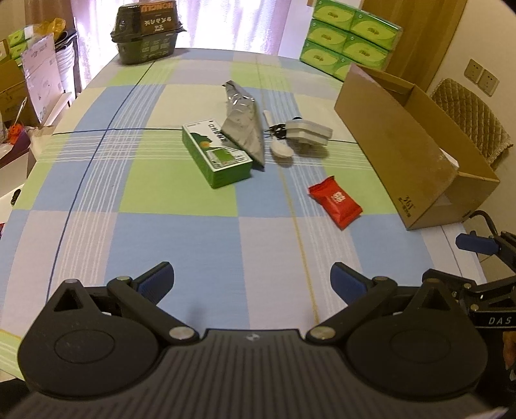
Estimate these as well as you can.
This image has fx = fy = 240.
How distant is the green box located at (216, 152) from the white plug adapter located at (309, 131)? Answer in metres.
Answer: 0.142 metres
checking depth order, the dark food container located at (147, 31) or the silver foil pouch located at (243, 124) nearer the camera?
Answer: The silver foil pouch
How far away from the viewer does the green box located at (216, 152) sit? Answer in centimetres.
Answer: 30.3 centimetres
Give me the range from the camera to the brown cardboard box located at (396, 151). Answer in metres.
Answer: 0.330 metres
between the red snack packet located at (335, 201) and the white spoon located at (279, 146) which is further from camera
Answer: The white spoon
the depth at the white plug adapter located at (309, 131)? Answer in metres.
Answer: 0.340 metres
